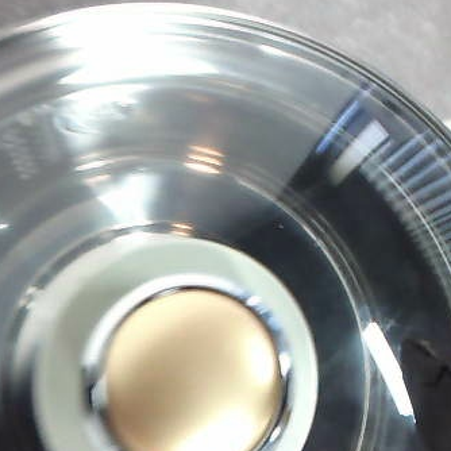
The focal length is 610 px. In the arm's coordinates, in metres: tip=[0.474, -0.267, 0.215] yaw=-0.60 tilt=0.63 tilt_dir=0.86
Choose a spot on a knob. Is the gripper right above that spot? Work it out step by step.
Knob: pixel (184, 386)
Where the gripper would land: (194, 357)
Offset right in the image ≈ -0.002 m
Offset up in the image ≈ -0.006 m
Image right, in the arm's axes = (cos(yaw), sin(yaw)) = (cos(-0.60), sin(-0.60)) = (0.825, -0.565)
Image up, in the arm's axes = (-sin(yaw), cos(yaw)) = (0.565, 0.825)
Move = offset right · image right + offset up · image up = -0.002 · (0.825, -0.565) + (-0.006) · (0.565, 0.825) = (-0.005, -0.004) m
Target = tip + move = (0.474, -0.267) + (-0.005, -0.004) = (0.469, -0.271) m
Length of the move = √((-0.005)² + (-0.004)²) = 0.006 m
Lined up (within 0.02 m)? 0.006 < 0.02, so yes
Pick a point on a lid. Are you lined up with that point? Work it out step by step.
Lid: pixel (160, 246)
Where the gripper would land: (194, 357)
Offset right in the image ≈ -0.008 m
Offset up in the image ≈ 0.030 m
Image right, in the arm's axes = (cos(yaw), sin(yaw)) = (cos(-0.60), sin(-0.60)) = (0.825, -0.565)
Image up, in the arm's axes = (-sin(yaw), cos(yaw)) = (0.565, 0.825)
Move = offset right · image right + offset up · image up = -0.008 · (0.825, -0.565) + 0.030 · (0.565, 0.825) = (0.010, 0.029) m
Target = tip + move = (0.474, -0.267) + (0.010, 0.029) = (0.484, -0.238) m
Length of the move = √(0.010² + 0.029²) = 0.031 m
Lined up (within 0.02 m)? 0.031 ≥ 0.02, so no
